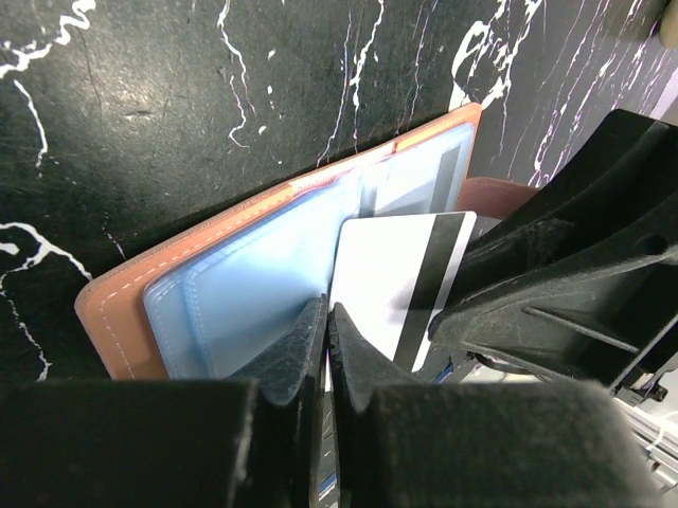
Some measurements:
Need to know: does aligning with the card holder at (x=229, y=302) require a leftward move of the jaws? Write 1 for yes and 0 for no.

1

